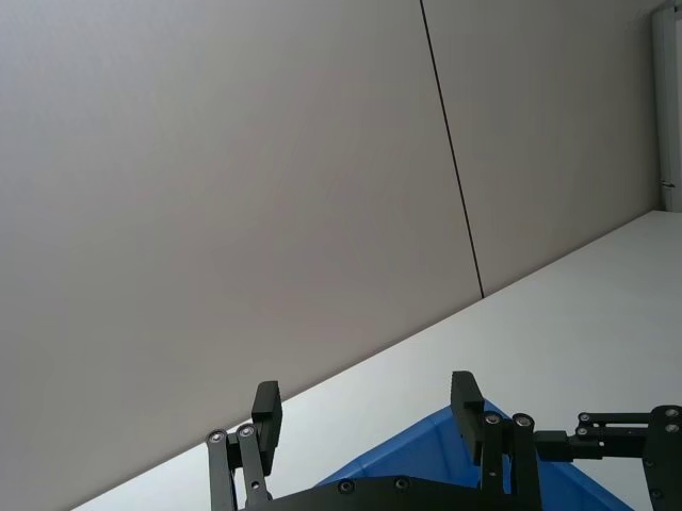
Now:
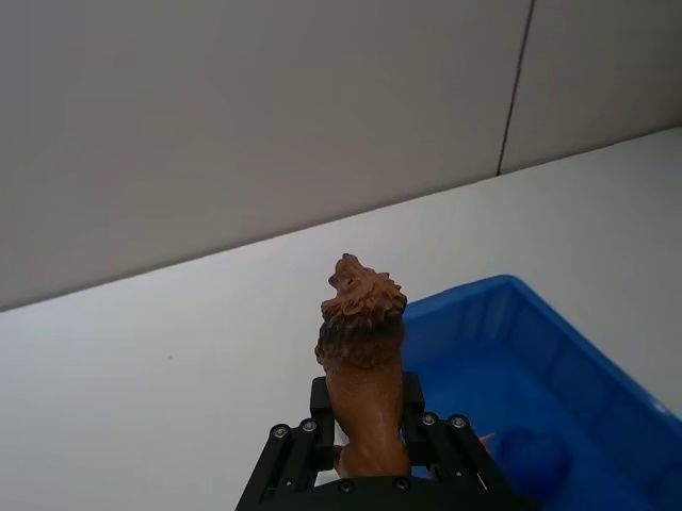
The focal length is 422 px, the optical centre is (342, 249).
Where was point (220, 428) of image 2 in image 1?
out of view
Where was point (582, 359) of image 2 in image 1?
[548, 467]
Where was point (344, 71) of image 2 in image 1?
[309, 251]
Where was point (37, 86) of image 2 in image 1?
[72, 322]
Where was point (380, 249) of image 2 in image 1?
[375, 394]
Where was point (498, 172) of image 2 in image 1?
[482, 295]
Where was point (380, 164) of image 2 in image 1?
[365, 315]
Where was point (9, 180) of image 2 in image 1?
[51, 400]
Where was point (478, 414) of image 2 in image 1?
out of view
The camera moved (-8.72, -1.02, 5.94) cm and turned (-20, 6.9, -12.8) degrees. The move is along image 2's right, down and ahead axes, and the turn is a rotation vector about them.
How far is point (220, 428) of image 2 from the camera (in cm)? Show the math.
In image 1: out of view, so can't triangulate
Estimated depth ~ 31.7 cm
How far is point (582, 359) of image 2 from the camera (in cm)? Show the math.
In image 1: (548, 467)
Lens distortion: small
Corrected for the turn = (548, 467) rotated by (20, -6.9, 12.8) degrees = (439, 327)
Shift in x = 439 - 582 = -143 px
Pixels from centre = 439 - 342 = 97 px
Depth = (focal length * move right - pixels from centre * move ahead) / shift = (422 * (-8.72) - 97 * 5.94) / (-143) = (-3679.84 - 576.18) / (-143) = -4256.02 / (-143) = 29.8 cm
